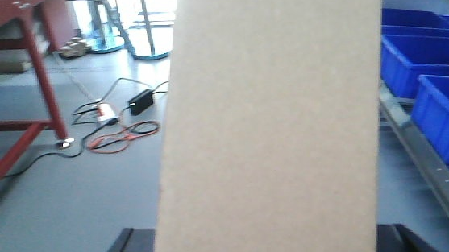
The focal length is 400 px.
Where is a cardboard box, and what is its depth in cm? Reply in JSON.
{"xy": [270, 125], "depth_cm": 8.1}
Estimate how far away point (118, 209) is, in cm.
166.3
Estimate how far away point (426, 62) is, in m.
1.77
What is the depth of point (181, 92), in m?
0.08
